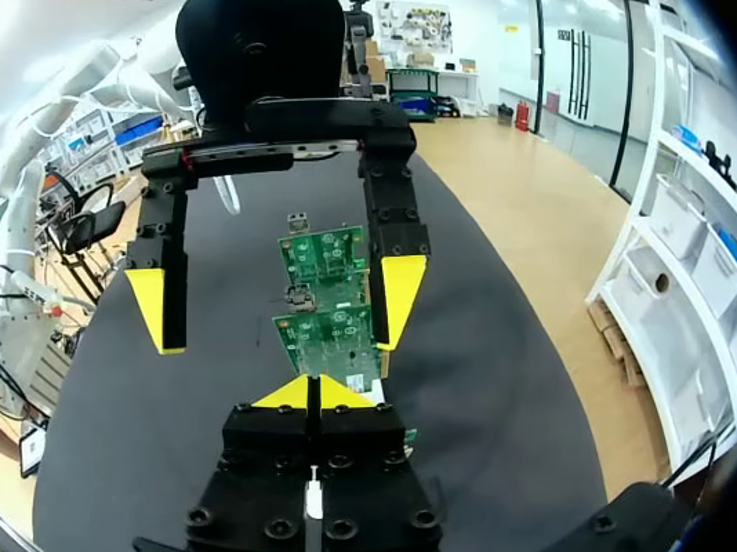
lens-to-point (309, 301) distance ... 7 inches
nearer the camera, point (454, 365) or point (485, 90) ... point (454, 365)
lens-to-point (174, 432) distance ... 9 inches
